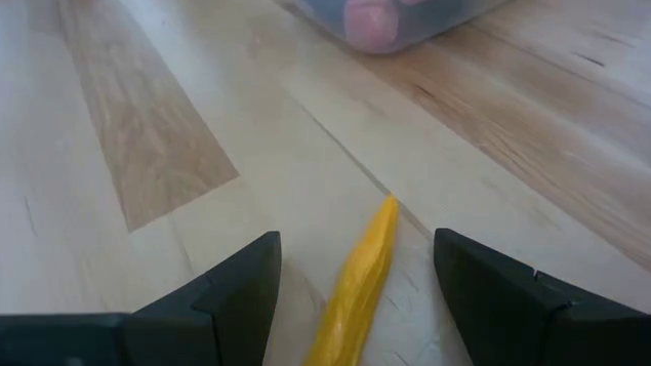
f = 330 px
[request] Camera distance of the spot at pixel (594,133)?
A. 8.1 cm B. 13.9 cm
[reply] B
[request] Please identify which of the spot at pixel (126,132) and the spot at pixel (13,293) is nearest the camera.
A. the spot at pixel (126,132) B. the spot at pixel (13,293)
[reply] B
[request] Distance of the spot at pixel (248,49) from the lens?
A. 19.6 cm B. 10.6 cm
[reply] A
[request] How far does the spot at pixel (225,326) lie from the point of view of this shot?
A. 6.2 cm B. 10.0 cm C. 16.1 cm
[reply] A
